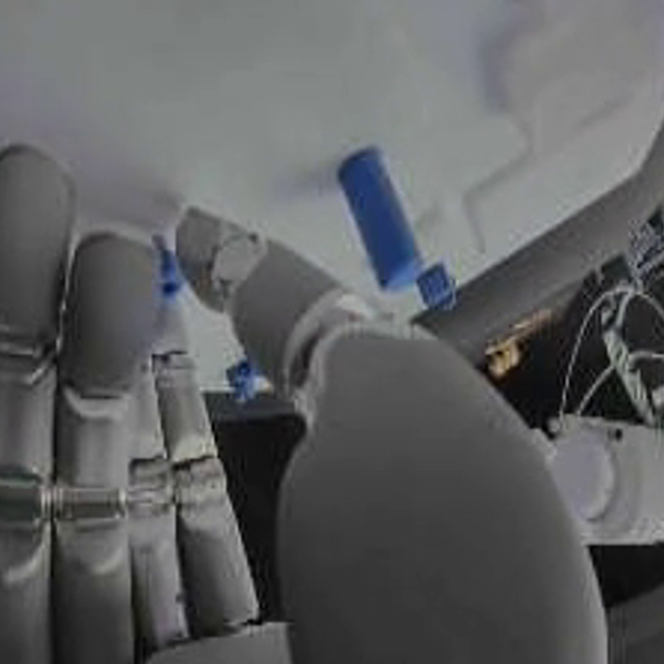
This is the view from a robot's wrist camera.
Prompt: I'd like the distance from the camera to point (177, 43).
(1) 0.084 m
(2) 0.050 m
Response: 1

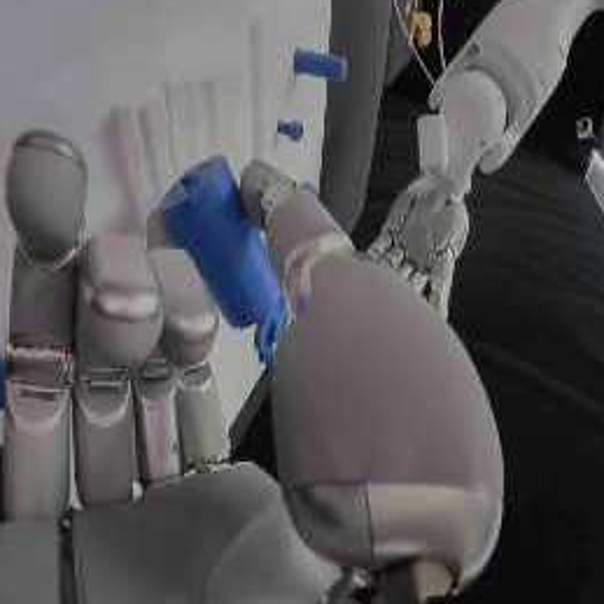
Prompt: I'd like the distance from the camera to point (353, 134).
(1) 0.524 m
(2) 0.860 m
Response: 1

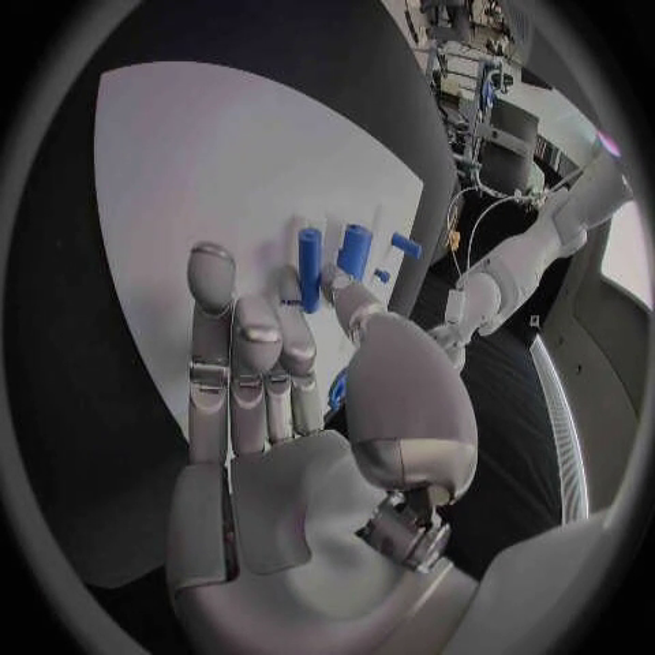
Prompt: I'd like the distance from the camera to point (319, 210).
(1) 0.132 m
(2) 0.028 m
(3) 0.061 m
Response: 1

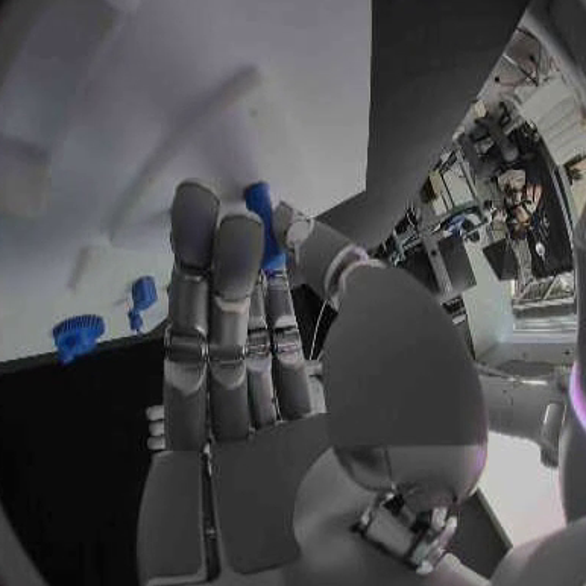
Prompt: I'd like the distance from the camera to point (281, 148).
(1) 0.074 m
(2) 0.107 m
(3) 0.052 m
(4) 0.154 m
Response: 2

